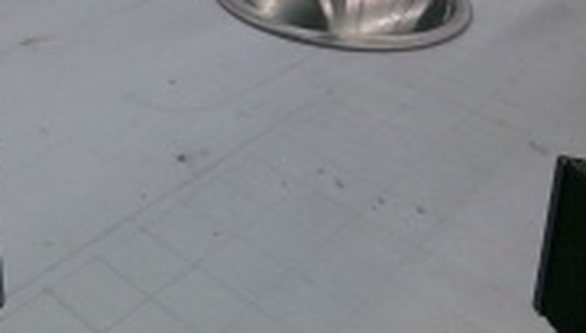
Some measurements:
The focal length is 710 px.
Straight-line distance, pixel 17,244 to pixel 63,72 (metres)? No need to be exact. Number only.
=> 0.12
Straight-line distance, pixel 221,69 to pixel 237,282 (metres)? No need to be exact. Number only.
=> 0.14
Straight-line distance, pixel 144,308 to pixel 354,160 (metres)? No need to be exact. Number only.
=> 0.11
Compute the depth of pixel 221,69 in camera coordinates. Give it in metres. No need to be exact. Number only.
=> 0.33
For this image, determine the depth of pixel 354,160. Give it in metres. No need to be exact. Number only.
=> 0.28
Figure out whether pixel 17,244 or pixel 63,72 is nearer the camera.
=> pixel 17,244
